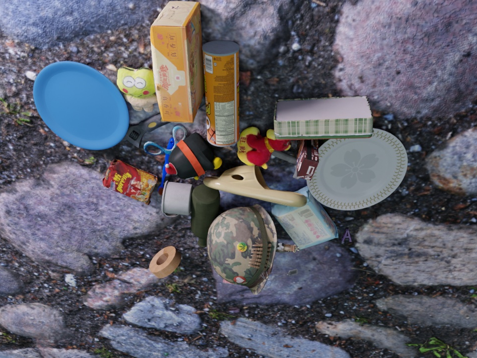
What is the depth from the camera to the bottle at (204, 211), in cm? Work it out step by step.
Edge pixels: (204, 184), (204, 246)
Real size across the line of sight ≈ 16.5 cm
Size in pixels = 246 − 184 = 62 px
Focal length ≈ 460 px
Distance from the camera = focal length × real size / size in pixels = 460 × 16.5 / 62 = 122.4 cm
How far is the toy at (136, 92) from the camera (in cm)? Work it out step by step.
Edge pixels: (138, 68), (138, 110)
Real size across the line of sight ≈ 9.3 cm
Size in pixels = 110 − 68 = 42 px
Distance from the camera = focal length × real size / size in pixels = 460 × 9.3 / 42 = 101.9 cm
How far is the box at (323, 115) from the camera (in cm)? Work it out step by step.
Edge pixels: (273, 119), (372, 116)
Real size across the line of sight ≈ 21.0 cm
Size in pixels = √((372 − 273)² + (119 − 116)²) = 99 px
Distance from the camera = focal length × real size / size in pixels = 460 × 21.0 / 99 = 97.6 cm
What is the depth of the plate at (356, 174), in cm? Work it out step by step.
Edge pixels: (307, 179), (402, 179)
Real size across the line of sight ≈ 22.7 cm
Size in pixels = 402 − 307 = 95 px
Distance from the camera = focal length × real size / size in pixels = 460 × 22.7 / 95 = 109.9 cm
